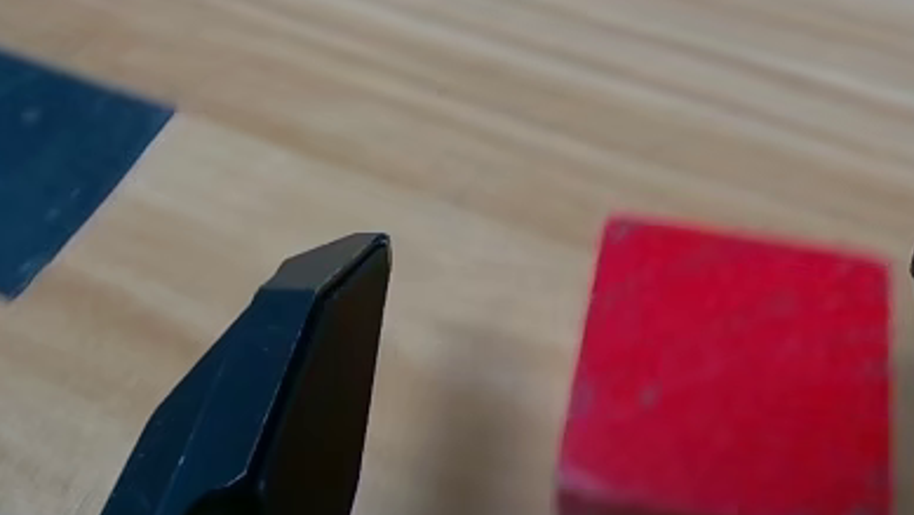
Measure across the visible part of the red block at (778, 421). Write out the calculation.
Physical size ≈ 3.9 cm
Opposite edges: (572, 388), (890, 439)
Size in pixels = sqrt((890 - 572)^2 + (439 - 388)^2) = 322 px
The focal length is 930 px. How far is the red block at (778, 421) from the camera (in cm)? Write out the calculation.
Depth = focal length * physical size / size in pixels = 930 * 3.9 / 322 = 11.3 cm
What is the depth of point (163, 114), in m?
0.194
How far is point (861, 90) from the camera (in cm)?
19.3
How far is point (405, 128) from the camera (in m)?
0.190
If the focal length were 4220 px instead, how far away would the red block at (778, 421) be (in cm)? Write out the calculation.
Depth = focal length * physical size / size in pixels = 4220 * 3.9 / 322 = 51.1 cm
